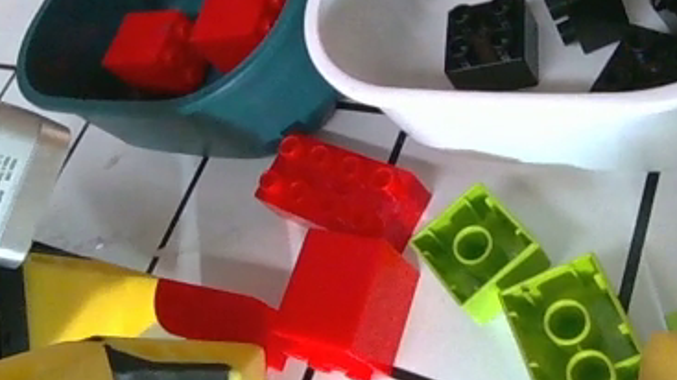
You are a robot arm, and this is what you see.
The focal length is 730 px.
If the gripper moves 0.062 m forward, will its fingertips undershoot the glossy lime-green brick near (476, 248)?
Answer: Yes
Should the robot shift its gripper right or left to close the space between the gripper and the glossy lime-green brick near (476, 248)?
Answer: Right
